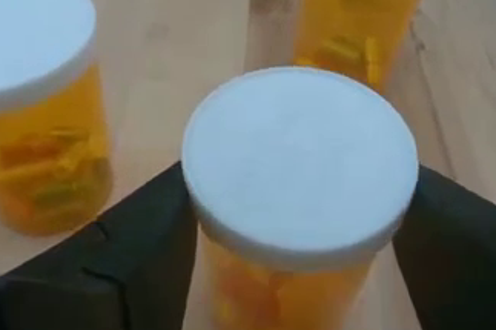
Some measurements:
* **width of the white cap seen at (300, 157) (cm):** 4.4
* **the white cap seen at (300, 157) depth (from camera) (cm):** 9.5
